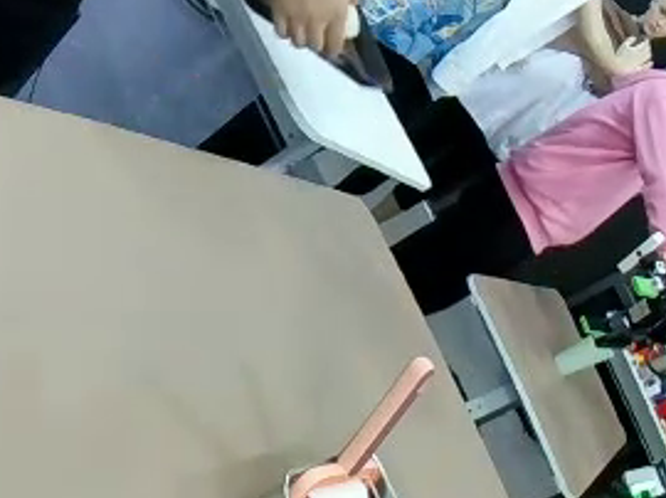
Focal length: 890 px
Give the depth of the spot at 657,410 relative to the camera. About 4149 millimeters.
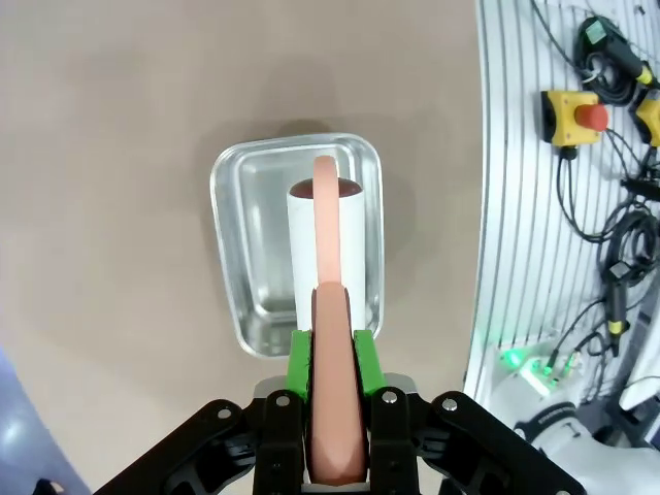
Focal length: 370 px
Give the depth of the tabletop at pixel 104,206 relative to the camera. About 310 millimeters.
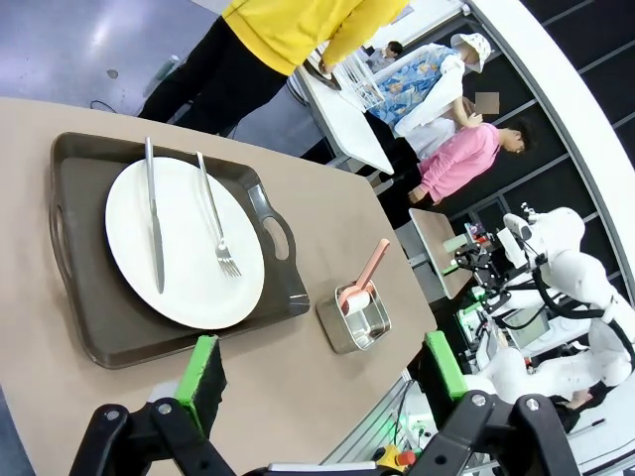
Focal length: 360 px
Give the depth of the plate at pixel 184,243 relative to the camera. About 463 millimeters.
